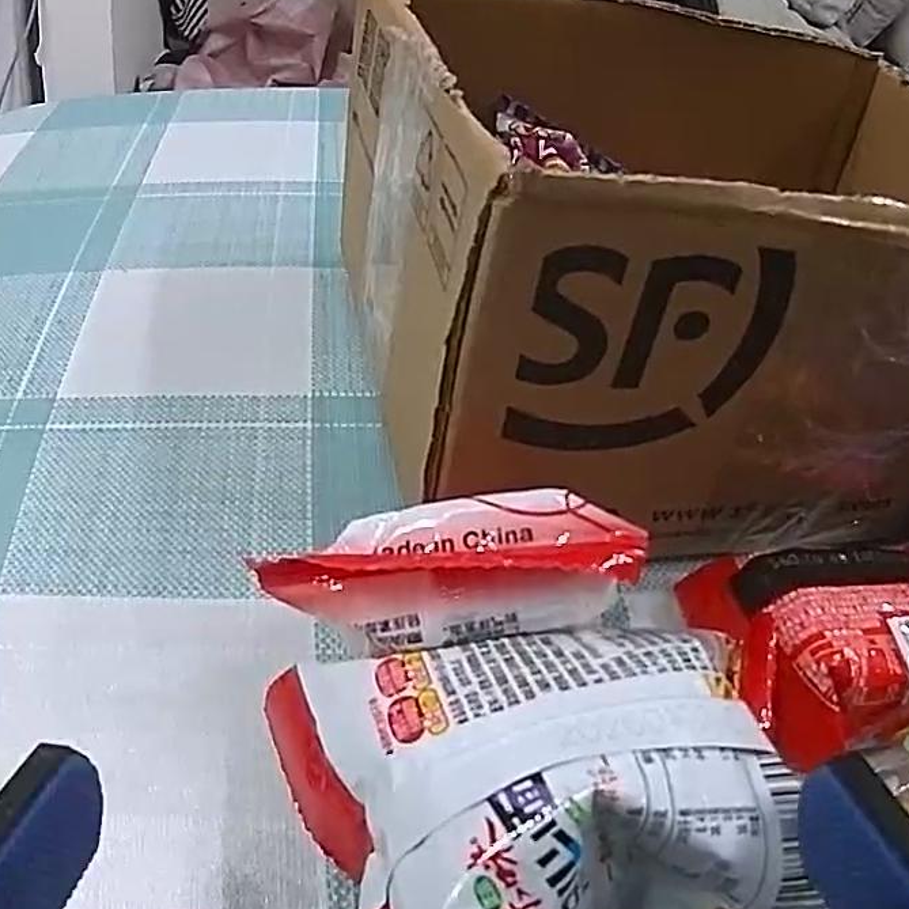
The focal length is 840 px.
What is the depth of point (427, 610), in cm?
16.2
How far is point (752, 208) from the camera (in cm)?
15.4
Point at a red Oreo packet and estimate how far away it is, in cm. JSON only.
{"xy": [860, 646], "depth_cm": 18.9}
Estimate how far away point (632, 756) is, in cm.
12.8
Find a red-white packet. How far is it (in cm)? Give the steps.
Pixel: (521, 560)
Edges: (271, 597), (647, 544)
Span in pixels = √((647 − 271)² + (597 − 544)²) = 380 px
Real span ≈ 7.5 cm
Depth = focal length × real span / span in pixels = 840 × 7.5 / 380 = 16.6 cm
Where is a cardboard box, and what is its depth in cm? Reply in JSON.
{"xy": [829, 309], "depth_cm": 17.7}
